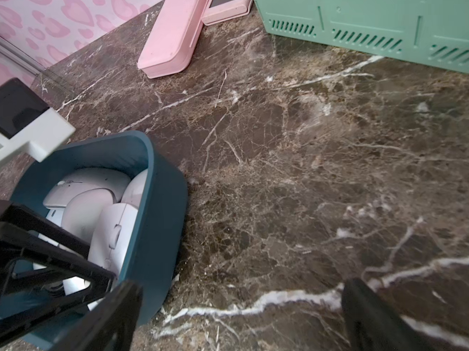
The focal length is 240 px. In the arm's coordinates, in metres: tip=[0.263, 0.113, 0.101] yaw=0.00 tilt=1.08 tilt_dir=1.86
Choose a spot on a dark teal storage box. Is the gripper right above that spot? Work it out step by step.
Dark teal storage box: pixel (123, 152)
Where the gripper would land: (299, 303)
Gap right in the image ≈ -0.165 m
Gap up in the image ≈ 0.135 m
Image right, in the arm's axes = (cos(yaw), sin(yaw)) = (cos(0.00), sin(0.00)) = (1.000, 0.000)
Image up, in the arm's axes = (-sin(yaw), cos(yaw)) = (0.000, 1.000)
Move = gap right × image right + gap up × image up = -0.165 × (1.000, 0.000) + 0.135 × (0.000, 1.000) = (-0.165, 0.135) m
Goal = tip + move = (0.263, 0.113) + (-0.165, 0.135) = (0.098, 0.248) m
Length of the move = √((-0.165)² + 0.135²) = 0.213 m
Lined up (within 0.02 m)? 0.213 ≥ 0.02, so no
